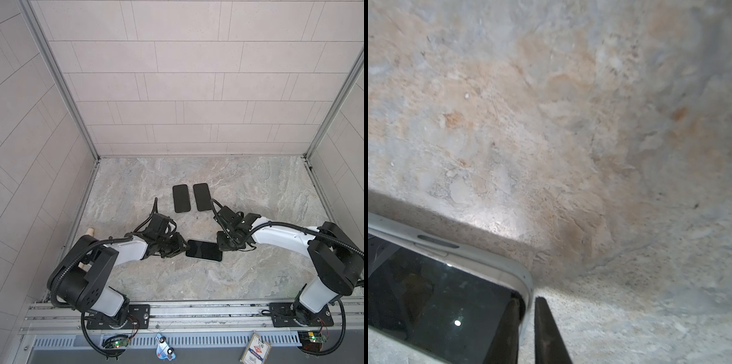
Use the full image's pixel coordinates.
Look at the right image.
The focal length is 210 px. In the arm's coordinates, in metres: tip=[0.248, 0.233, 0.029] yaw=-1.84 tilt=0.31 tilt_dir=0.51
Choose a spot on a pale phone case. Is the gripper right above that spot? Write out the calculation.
Pale phone case: at (380, 221)
Where the gripper would land: (523, 301)
Offset right in the image ≈ -0.075 m
Offset up in the image ≈ 0.032 m
Image right, in the arm's axes = (cos(yaw), sin(yaw)) = (cos(-1.84), sin(-1.84)) = (-0.266, -0.964)
Image up, in the arm's axes = (-sin(yaw), cos(yaw)) = (0.964, -0.266)
Move = offset right × image right + offset up × image up = -0.075 × (-0.266, -0.964) + 0.032 × (0.964, -0.266) = (0.051, 0.064) m
Goal = tip + move = (0.248, 0.233) + (0.051, 0.064) = (0.299, 0.297) m
Length of the move = √(0.051² + 0.064²) = 0.082 m
Lined up (within 0.02 m)? 0.082 ≥ 0.02, so no
